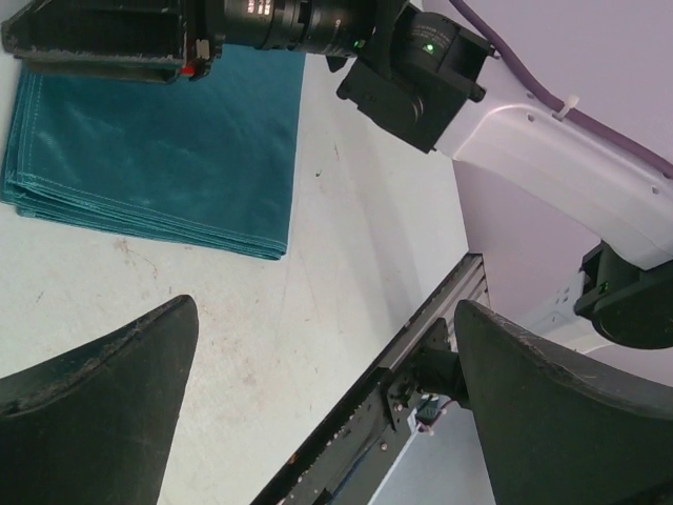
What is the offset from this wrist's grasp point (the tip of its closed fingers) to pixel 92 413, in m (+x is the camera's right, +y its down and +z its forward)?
(-0.041, 0.012, -0.066)

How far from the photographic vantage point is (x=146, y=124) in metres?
0.34

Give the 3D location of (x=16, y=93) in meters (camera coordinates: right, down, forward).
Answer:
(-0.198, -0.099, 0.273)

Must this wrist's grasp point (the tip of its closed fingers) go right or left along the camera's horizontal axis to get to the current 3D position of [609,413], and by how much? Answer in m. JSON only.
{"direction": "right", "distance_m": 0.045}

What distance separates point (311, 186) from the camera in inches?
19.55

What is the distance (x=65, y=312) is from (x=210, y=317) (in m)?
0.12

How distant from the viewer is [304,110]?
488 millimetres

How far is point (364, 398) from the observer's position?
56.6 cm

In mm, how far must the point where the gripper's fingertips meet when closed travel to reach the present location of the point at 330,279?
372

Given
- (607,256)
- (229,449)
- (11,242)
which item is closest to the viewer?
(11,242)

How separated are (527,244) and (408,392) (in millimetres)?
381

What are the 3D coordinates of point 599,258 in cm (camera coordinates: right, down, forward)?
(22.6, 0.5, 39.1)

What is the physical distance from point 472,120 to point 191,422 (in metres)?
0.32

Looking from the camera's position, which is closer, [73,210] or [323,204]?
[73,210]

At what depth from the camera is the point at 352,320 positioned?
55.2 centimetres

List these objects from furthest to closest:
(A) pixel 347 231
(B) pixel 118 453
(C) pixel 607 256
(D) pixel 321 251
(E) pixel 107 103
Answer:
(A) pixel 347 231 > (D) pixel 321 251 > (C) pixel 607 256 > (E) pixel 107 103 > (B) pixel 118 453

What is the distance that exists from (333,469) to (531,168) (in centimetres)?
39.3

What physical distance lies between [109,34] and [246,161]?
0.674 feet

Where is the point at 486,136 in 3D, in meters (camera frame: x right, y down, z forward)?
(0.097, -0.075, 0.295)

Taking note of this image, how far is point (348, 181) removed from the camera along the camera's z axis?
55.2 cm

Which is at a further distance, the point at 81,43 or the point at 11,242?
the point at 11,242

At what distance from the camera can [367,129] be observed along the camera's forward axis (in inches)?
23.01

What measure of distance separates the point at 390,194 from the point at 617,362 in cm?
57.7

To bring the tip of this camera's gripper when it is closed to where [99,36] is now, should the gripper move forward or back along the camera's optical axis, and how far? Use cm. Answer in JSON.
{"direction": "forward", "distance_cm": 6.5}

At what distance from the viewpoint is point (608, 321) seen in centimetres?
35.8

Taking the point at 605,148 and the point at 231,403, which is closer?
the point at 605,148

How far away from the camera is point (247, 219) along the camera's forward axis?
1.370 ft
